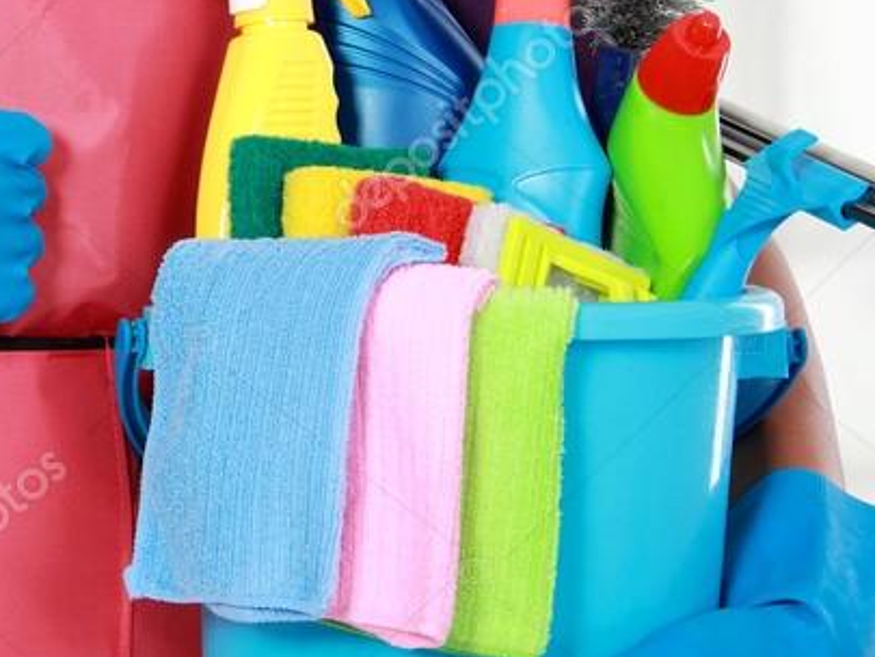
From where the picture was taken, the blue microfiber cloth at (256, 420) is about 4.1 ft away.
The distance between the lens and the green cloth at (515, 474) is 4.0 ft.
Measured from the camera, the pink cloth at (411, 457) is 4.0 ft away.
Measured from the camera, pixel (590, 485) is 4.1 ft away.
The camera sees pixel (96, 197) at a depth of 4.8 ft.
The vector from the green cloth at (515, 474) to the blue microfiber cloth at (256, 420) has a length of 0.3 ft.
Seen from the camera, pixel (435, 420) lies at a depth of 4.0 ft.
